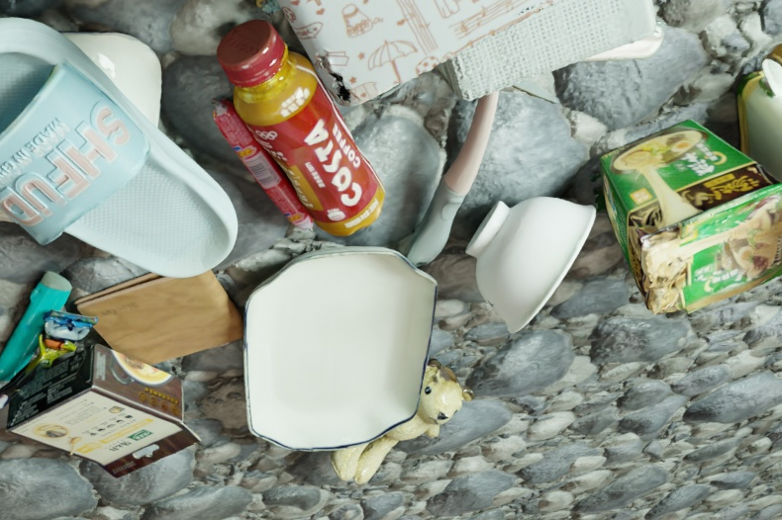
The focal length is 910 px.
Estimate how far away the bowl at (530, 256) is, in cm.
71.6
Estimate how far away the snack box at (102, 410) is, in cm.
78.5
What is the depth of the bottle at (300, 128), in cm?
60.6
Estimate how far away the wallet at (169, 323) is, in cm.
74.7
